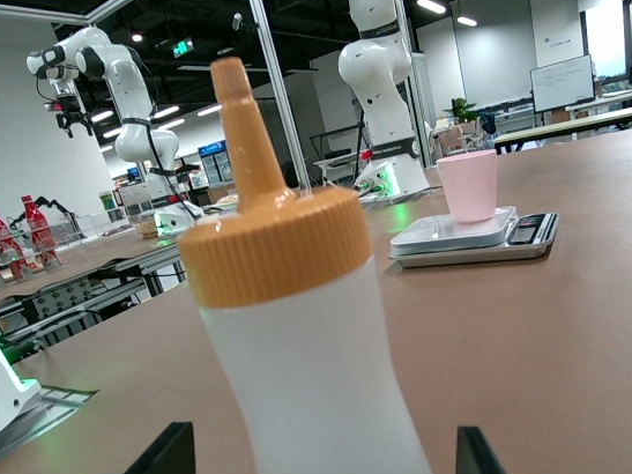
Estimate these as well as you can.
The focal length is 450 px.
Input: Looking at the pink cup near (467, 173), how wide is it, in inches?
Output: My estimate is 2.5 inches.
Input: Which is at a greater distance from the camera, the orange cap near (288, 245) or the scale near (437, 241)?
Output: The scale sits farther back.
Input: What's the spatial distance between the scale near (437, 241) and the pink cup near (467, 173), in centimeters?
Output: Estimated: 9.1 centimeters.
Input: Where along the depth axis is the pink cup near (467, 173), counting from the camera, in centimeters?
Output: The pink cup near (467, 173) sits about 54.7 centimeters away.
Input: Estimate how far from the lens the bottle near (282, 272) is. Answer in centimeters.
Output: Approximately 10.4 centimeters.
